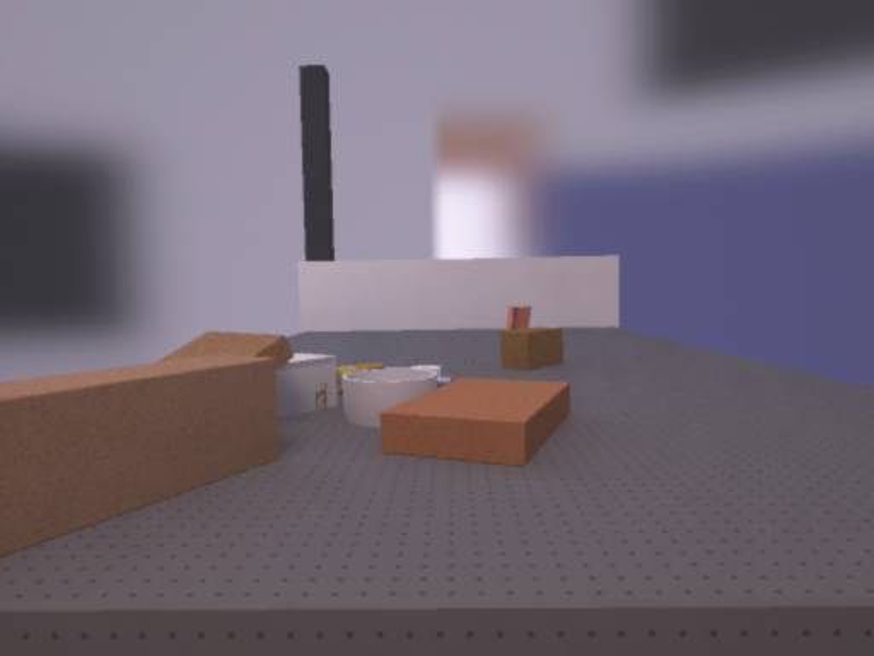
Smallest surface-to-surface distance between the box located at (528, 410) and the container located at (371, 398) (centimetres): 0.4
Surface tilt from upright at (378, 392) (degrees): 0
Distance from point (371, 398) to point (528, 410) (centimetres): 12.7
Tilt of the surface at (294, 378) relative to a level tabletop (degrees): 90
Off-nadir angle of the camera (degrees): 86
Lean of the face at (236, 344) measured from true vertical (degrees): 65
